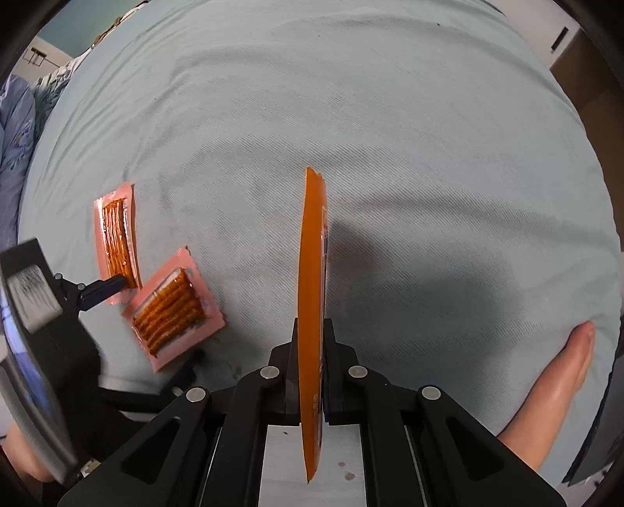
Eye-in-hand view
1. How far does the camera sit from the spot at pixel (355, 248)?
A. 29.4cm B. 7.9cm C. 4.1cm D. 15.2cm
D. 15.2cm
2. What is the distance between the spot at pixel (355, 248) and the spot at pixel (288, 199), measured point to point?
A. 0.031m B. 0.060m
B. 0.060m
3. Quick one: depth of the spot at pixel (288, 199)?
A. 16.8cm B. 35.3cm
A. 16.8cm
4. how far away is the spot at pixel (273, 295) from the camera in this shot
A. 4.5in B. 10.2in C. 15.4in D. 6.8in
D. 6.8in
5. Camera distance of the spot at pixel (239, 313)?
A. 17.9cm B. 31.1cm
A. 17.9cm
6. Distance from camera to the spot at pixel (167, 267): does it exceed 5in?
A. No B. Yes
B. Yes
